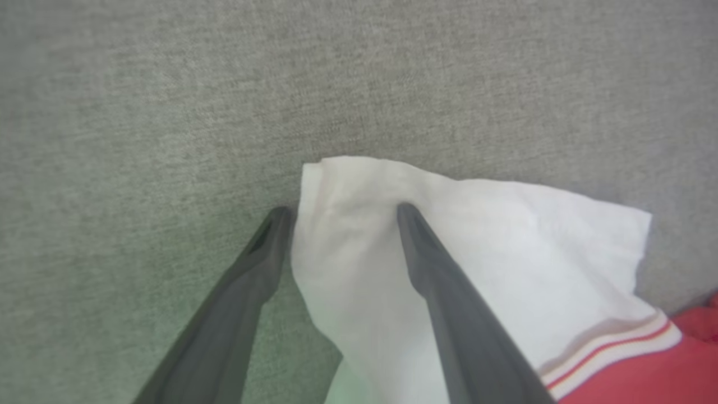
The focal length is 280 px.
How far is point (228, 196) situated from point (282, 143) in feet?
0.075

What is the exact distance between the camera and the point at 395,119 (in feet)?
0.288

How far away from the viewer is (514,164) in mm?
96

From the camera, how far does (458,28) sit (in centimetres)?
8.8

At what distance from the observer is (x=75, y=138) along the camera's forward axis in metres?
0.076

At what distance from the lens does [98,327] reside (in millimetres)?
82

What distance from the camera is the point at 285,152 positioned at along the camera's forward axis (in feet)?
0.277

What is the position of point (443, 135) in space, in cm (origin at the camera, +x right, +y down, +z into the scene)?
(2.8, -1.9, 9.1)

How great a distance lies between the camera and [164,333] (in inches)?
3.39

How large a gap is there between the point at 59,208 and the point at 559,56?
16.8 cm

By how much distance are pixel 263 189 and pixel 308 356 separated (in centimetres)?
6.1

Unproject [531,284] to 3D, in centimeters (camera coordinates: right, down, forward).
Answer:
(6.9, 3.6, 10.7)

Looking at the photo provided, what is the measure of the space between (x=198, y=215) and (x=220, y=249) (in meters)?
0.013

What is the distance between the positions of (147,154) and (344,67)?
6.4cm

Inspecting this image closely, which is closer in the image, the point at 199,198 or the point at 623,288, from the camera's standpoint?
the point at 199,198

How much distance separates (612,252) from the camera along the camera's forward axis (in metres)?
0.107

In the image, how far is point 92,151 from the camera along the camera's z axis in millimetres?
77

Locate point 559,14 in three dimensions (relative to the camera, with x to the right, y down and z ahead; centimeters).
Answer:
(7.1, -6.3, 9.3)

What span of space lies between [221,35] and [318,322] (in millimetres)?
97

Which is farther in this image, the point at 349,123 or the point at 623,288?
the point at 623,288
